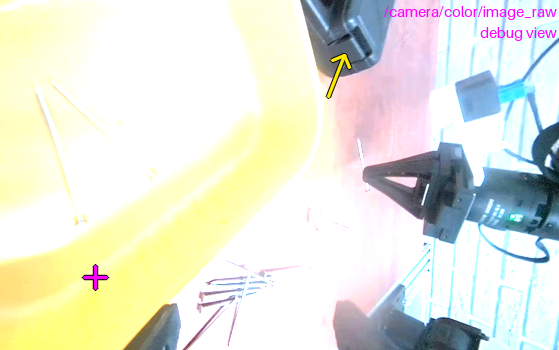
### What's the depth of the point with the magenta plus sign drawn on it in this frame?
From where the picture was taken, the point with the magenta plus sign drawn on it is about 13.3 cm away.

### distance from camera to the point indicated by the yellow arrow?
The picture puts the point indicated by the yellow arrow at a depth of 23.7 cm.

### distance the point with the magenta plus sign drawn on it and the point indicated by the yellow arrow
The 3D distance between the point with the magenta plus sign drawn on it and the point indicated by the yellow arrow comes to 26.7 cm.

